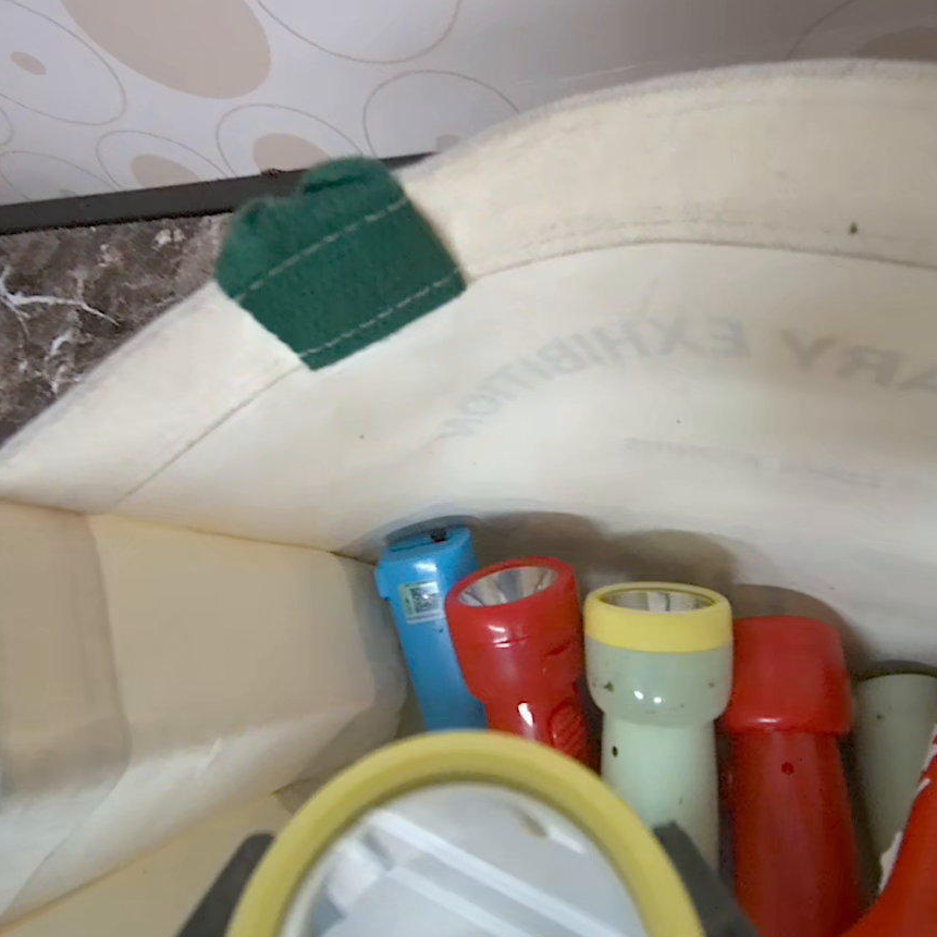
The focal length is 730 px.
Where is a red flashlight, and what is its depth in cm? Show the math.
Position in the image: (514, 612)
Edge pixels: (462, 675), (583, 661)
Size in the image = √((583 − 462)² + (675 − 661)²) = 122 px
True size ≈ 3.9 cm
Distance from the camera = focal length × true size ÷ size in the image = 730 × 3.9 ÷ 122 = 23.3 cm
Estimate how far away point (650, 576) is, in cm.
26.8
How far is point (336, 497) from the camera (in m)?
0.224
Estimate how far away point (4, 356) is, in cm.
53.5
